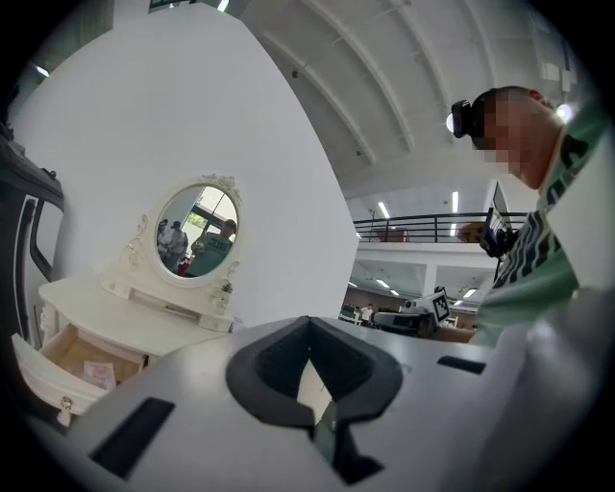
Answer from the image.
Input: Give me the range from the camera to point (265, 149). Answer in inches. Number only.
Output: 38.0
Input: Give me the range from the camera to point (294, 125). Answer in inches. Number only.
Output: 45.5
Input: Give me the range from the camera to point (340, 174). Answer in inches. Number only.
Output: 217.4
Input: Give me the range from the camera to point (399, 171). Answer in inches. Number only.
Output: 160.2
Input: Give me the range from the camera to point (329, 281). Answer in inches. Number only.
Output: 59.1
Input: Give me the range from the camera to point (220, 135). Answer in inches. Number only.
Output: 28.9
